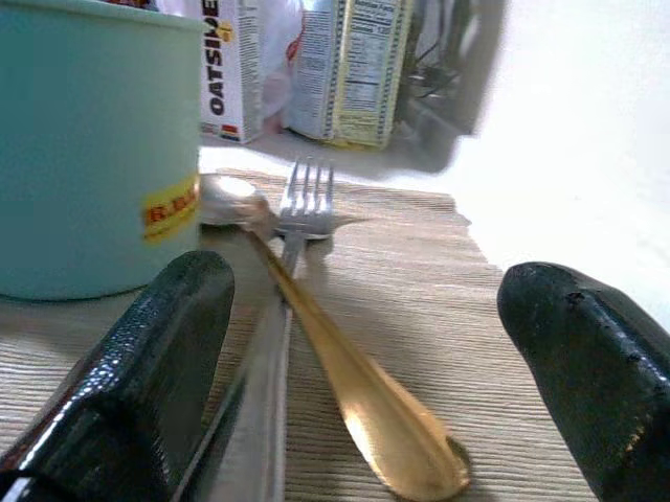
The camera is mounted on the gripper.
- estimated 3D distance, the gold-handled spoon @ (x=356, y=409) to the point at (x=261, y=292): 6.0 cm.
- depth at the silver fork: 22.4 cm.
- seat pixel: Seat not found.
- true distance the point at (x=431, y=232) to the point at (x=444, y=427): 13.2 cm.
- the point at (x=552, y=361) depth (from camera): 8.2 cm.
